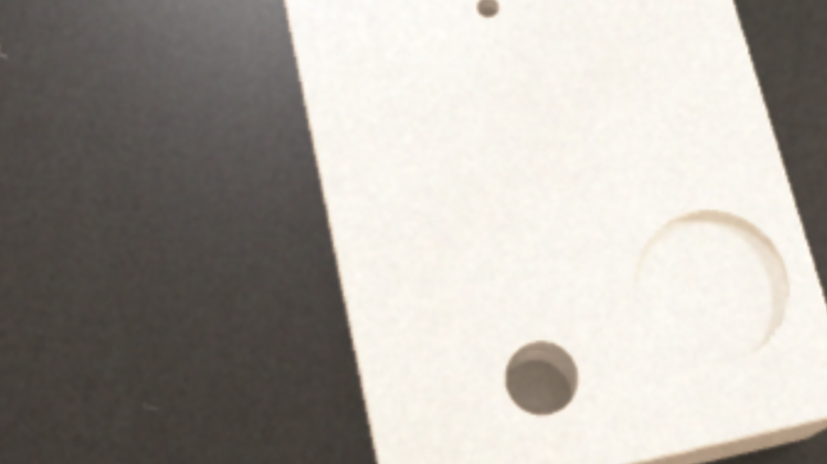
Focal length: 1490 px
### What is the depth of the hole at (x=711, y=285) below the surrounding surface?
about 0.3 cm

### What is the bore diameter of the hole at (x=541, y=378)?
about 1.4 cm

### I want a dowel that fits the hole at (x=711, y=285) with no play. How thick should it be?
about 2.9 cm

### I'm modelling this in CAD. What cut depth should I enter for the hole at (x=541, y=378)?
about 2.3 cm

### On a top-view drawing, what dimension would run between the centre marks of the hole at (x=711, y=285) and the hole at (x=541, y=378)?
about 3.6 cm

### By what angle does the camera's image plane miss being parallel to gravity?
about 76 degrees

